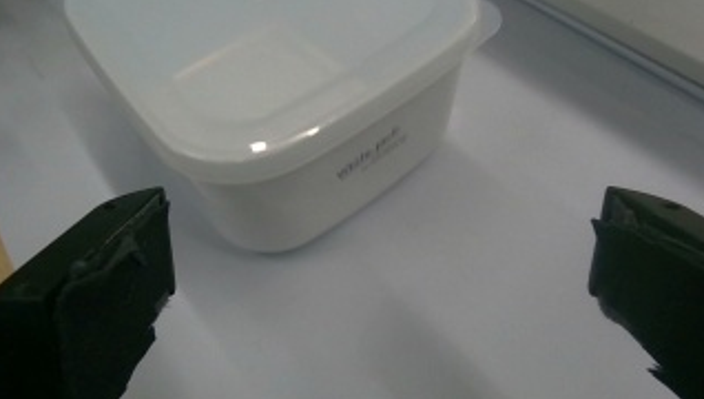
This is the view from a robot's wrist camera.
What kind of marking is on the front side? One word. Text
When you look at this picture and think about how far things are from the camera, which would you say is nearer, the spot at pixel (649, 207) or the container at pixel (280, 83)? the spot at pixel (649, 207)
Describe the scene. A white, rounded rectangular tub with a lid sits on a pale surface. Two dark gripper fingers with ragged edges reach in from the left and right. The light is dim, with soft shadows on the surface.
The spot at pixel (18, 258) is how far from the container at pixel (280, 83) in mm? about 123mm
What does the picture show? A lidded white container on a pale surface, seen between two dark gripper fingers.
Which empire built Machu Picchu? The Inca Empire
